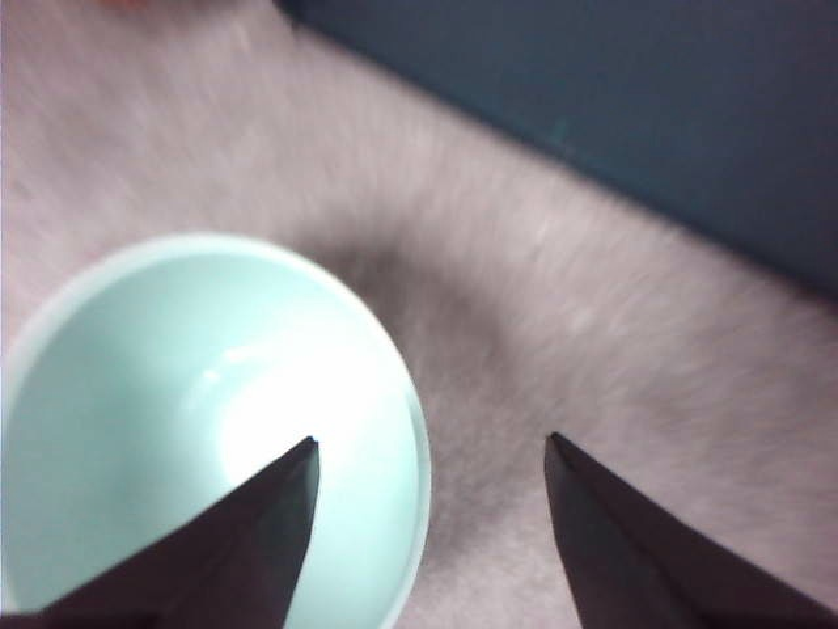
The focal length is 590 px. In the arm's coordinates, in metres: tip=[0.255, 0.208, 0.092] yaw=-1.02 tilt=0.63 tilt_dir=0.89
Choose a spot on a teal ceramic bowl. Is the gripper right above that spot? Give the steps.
Teal ceramic bowl: at (193, 354)
Going straight down, the gripper lands at: (480, 451)
Offset right in the picture ≈ -0.090 m
Offset up in the picture ≈ 0.029 m
Picture right, in the arm's axes = (cos(yaw), sin(yaw)) = (cos(-1.02), sin(-1.02)) = (0.523, -0.852)
Picture up, in the arm's axes = (-sin(yaw), cos(yaw)) = (0.852, 0.523)
Move = offset right × picture right + offset up × picture up = -0.090 × (0.523, -0.852) + 0.029 × (0.852, 0.523) = (-0.022, 0.092) m
Target = tip + move = (0.255, 0.208) + (-0.022, 0.092) = (0.233, 0.300) m
Length of the move = √((-0.022)² + 0.092²) = 0.095 m
Lined up (within 0.02 m)? 0.095 ≥ 0.02, so no
